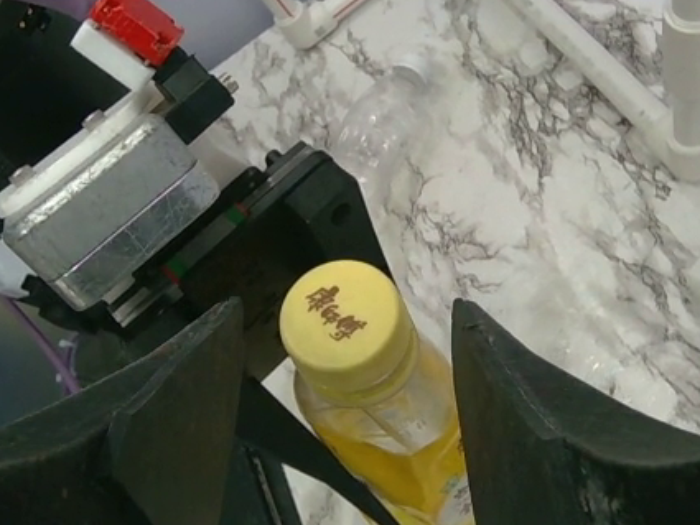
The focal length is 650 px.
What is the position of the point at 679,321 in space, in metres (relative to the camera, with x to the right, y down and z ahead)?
(0.219, 0.040, 0.423)

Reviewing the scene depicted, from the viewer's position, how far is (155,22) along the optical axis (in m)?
0.142

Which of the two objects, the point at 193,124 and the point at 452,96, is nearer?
the point at 193,124

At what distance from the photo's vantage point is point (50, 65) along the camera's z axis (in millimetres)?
195

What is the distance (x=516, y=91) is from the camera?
54.7 centimetres

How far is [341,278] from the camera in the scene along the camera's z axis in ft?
0.501

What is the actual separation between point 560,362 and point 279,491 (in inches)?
9.29

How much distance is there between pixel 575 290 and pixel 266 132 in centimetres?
35.6

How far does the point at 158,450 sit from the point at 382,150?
0.501m

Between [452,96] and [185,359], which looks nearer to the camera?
[185,359]

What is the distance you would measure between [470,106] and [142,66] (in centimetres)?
45.6

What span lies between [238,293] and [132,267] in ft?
0.214

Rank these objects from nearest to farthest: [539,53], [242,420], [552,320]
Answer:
[242,420], [552,320], [539,53]

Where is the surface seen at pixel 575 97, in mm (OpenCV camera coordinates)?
(186, -135, 518)

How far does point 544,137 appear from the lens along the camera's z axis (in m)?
0.518

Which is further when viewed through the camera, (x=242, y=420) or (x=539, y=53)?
(x=539, y=53)

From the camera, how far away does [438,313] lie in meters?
0.503

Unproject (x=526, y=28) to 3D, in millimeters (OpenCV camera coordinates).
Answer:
(159, -211, 566)

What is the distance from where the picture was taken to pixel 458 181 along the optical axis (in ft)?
1.770

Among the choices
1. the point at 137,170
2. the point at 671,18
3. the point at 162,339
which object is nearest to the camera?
the point at 137,170

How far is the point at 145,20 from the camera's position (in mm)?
140

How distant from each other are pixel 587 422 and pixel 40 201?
112 mm

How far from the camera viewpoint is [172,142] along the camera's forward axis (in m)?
0.139
